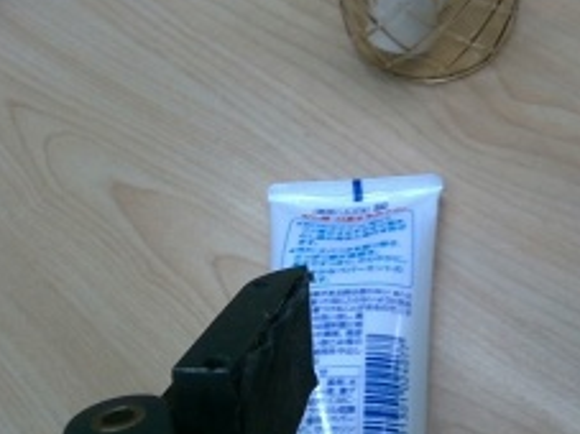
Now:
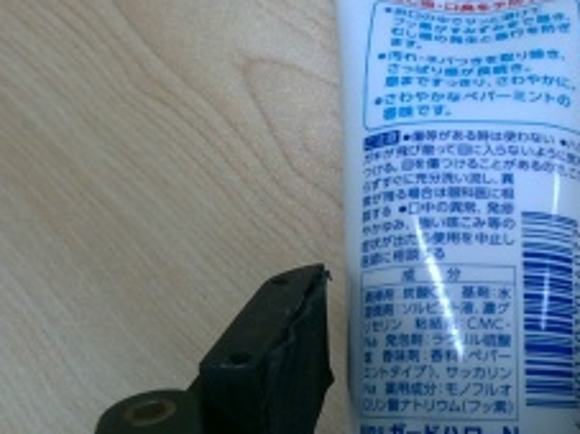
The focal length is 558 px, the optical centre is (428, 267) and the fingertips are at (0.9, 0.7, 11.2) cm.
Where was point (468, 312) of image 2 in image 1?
[330, 394]
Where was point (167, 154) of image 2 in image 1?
[159, 319]
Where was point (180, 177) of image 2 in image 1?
[167, 333]
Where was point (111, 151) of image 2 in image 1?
[122, 319]
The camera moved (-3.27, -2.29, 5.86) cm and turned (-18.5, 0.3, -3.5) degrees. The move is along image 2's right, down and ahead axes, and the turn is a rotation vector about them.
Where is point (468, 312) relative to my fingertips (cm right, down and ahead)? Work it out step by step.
Match in image 1: (330, 394)
Lens distortion: small
Corrected for the turn = (330, 394) rotated by (18.5, -0.3, 3.5) degrees = (327, 205)
Shift in x = 327 - 468 = -141 px
Pixels from centre = 327 - 428 = -101 px
Depth = (focal length · move right - pixels from centre · move ahead) / shift = (558 · (-3.27) - (-101) · 5.86) / (-141) = (-1824.66 - (-591.86)) / (-141) = -1232.8 / (-141) = 8.7 cm
Right of the camera = (x - centre x) · depth / focal length = (468 - 428) · 8.7 / 558 = 0.6 cm
Down from the camera = (y - centre y) · depth / focal length = (312 - 267) · 8.7 / 558 = 0.7 cm
From the fingertips = (right, down, depth) - fingertips = (0.6, 0.7, 8.7) - (0.9, 0.7, 11.2) = (-0.3, 0.0, -2.5) cm
Would closing now pinch that exact spot? yes
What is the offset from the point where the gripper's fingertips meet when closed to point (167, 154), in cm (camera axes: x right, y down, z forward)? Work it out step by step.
Match in image 1: (159, 319)
Lens distortion: small
Corrected for the turn = (159, 319) rotated by (18.5, -0.3, 3.5) degrees = (151, 119)
Shift in y = 119 - 154 = -35 px
Pixels from centre = 119 - 267 = -148 px
Depth = (focal length · move down - pixels from centre · move ahead) / shift = (558 · (-2.29) - (-148) · 5.86) / (-35) = (-1277.82 - (-867.28)) / (-35) = -410.54 / (-35) = 11.7 cm
Right of the camera = (x - centre x) · depth / focal length = (167 - 428) · 11.7 / 558 = -5.5 cm
Down from the camera = (y - centre y) · depth / focal length = (154 - 267) · 11.7 / 558 = -2.4 cm
From the fingertips = (right, down, depth) - fingertips = (-5.5, -2.4, 11.7) - (0.9, 0.7, 11.2) = (-6.4, -3.1, 0.5) cm
Would closing now pinch that exact spot? no
